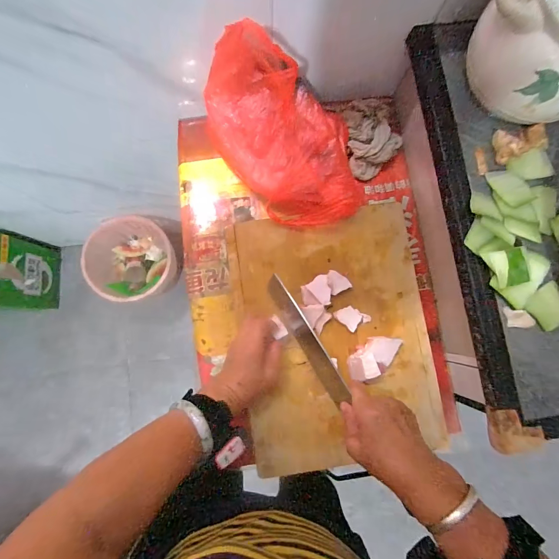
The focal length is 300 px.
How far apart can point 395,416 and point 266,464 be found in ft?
0.80

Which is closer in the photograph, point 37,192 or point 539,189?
point 539,189

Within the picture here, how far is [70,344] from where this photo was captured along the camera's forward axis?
112.2 cm

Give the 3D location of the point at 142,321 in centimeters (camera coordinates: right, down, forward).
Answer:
(-51.9, 15.9, 114.1)

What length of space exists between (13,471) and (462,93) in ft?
5.37

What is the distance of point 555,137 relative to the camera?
396mm

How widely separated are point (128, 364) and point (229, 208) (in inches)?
35.07

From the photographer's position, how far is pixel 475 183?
0.40m

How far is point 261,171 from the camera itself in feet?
1.53

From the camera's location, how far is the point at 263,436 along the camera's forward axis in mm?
465

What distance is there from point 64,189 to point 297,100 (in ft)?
3.34

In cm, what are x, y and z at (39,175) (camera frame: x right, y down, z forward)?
(-79.6, -34.5, 99.9)

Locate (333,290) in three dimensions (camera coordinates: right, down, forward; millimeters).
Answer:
(84, 17, 470)

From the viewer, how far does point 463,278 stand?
38.9 centimetres

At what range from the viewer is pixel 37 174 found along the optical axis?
99.4 centimetres

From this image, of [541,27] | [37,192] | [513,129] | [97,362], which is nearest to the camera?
[541,27]

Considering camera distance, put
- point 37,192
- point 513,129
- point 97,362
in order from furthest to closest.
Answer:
point 97,362 > point 37,192 > point 513,129

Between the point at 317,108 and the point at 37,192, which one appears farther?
the point at 37,192

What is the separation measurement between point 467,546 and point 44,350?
1329 millimetres

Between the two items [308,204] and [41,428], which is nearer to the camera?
[308,204]

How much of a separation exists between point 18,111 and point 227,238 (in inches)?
32.88

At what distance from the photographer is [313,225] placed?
490 mm

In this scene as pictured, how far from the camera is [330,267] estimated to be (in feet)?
1.61
